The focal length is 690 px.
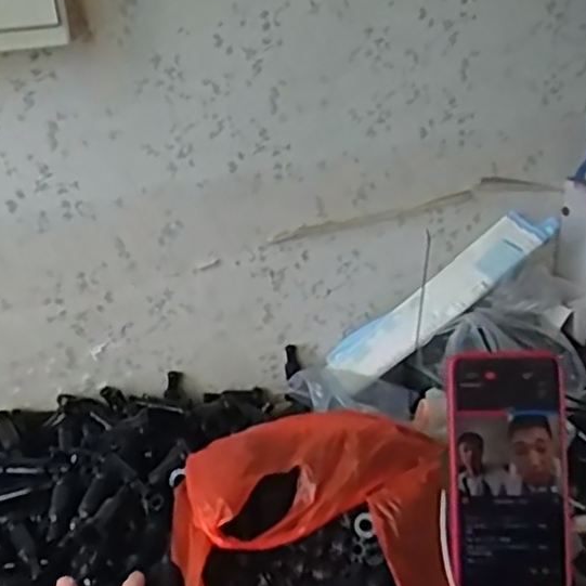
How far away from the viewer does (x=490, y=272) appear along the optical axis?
0.831m

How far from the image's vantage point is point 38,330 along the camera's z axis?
28.06 inches

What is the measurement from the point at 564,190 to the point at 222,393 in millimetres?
499

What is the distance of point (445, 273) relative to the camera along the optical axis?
2.782 feet

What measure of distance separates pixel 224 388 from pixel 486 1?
0.526 meters

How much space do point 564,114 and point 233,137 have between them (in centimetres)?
42.7

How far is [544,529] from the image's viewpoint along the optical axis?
487 mm

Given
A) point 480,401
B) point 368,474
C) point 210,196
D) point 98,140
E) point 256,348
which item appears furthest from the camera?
point 256,348

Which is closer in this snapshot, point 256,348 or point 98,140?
point 98,140

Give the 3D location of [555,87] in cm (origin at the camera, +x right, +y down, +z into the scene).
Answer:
(31.1, -24.6, 84.6)

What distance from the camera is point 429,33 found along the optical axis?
0.760m

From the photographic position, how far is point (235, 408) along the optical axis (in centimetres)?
79.0

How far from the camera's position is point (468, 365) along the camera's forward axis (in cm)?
49.3

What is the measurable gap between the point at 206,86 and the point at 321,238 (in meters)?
0.219

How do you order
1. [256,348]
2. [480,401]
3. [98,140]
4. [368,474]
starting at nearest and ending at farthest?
1. [480,401]
2. [368,474]
3. [98,140]
4. [256,348]

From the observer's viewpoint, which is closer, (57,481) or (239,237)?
(57,481)

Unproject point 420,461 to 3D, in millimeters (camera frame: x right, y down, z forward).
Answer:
(109, 146, 606)

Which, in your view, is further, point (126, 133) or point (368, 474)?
point (126, 133)

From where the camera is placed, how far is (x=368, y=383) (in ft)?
2.636

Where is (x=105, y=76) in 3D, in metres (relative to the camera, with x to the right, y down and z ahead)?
(-0.179, -0.207, 0.646)

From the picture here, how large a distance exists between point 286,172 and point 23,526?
0.436m

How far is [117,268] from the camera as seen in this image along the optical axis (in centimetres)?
71.9

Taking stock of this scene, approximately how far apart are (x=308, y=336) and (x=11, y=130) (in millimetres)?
404
